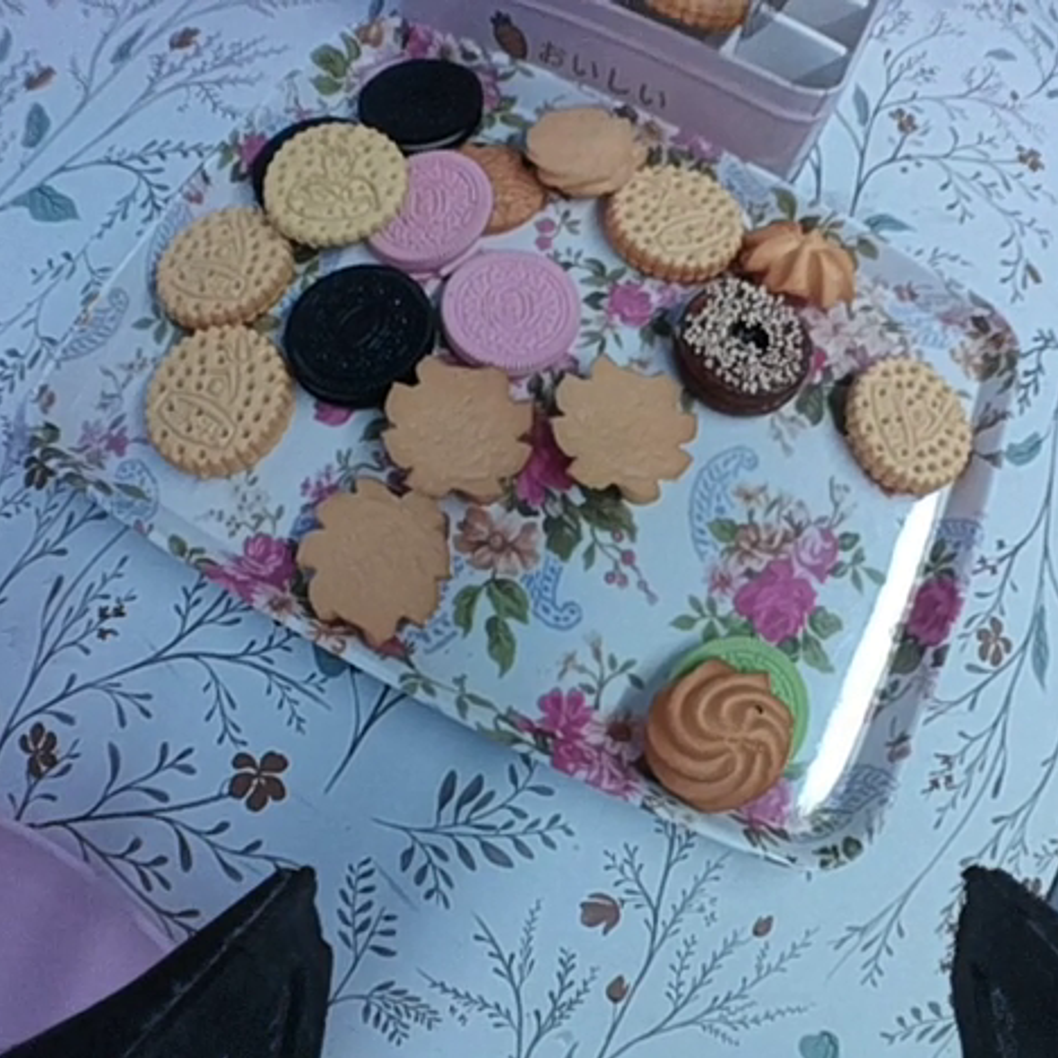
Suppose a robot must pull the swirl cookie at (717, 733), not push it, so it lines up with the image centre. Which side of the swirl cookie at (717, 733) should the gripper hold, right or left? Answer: left
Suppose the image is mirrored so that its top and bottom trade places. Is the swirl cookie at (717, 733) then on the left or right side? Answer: right
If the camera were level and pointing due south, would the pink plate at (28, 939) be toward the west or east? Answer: east
